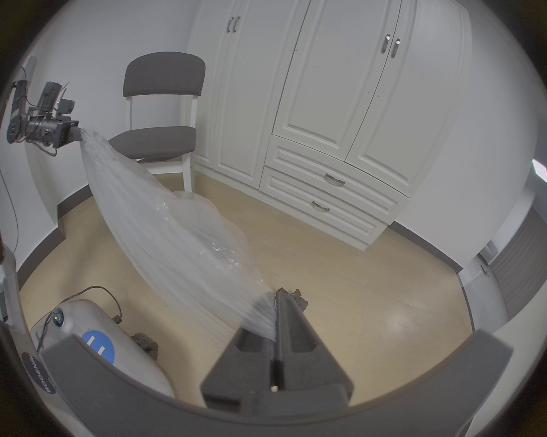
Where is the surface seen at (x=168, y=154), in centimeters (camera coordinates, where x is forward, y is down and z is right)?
(35.7, -19.0, -31.1)

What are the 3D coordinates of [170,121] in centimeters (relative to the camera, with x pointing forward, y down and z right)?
(96.8, -84.8, -89.7)

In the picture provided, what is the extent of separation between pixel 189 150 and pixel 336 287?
819 mm

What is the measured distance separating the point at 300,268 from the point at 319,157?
54.9 cm

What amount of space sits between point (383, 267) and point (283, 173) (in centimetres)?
87.4

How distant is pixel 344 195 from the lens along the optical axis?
0.726 metres

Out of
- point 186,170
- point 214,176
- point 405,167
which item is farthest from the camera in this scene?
point 214,176

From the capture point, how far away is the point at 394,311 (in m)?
0.577

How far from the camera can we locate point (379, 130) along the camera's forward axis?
50.0 cm

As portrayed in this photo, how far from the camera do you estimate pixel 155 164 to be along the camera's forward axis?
36.9cm

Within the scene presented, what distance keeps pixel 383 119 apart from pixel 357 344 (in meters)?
0.956

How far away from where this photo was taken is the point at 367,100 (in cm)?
45.5

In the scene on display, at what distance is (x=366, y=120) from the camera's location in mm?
505

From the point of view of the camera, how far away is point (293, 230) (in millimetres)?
876

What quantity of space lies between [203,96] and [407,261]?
6.264 feet

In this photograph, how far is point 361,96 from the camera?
45.6 cm

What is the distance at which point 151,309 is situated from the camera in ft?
1.238

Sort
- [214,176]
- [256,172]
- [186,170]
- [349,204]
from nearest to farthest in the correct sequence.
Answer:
[186,170]
[349,204]
[256,172]
[214,176]

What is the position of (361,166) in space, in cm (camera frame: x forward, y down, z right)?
(61.9, -25.2, 41.8)

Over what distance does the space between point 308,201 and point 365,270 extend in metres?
0.535

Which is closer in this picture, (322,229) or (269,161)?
(269,161)

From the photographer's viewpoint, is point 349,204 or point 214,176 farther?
point 214,176

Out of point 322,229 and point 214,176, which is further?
point 214,176
